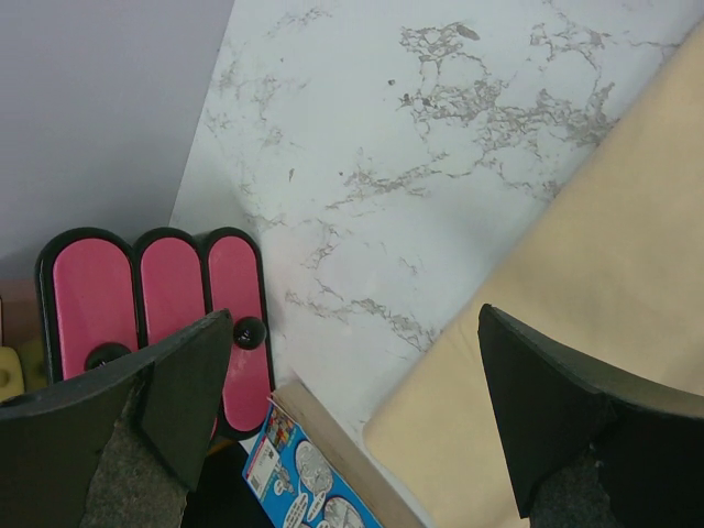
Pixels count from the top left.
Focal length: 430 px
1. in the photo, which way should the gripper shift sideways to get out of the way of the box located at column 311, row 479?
Right
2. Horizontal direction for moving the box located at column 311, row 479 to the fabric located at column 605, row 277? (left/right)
Right
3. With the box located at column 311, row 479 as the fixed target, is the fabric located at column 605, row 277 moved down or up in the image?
Down
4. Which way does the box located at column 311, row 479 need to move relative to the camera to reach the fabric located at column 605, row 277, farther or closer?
Closer
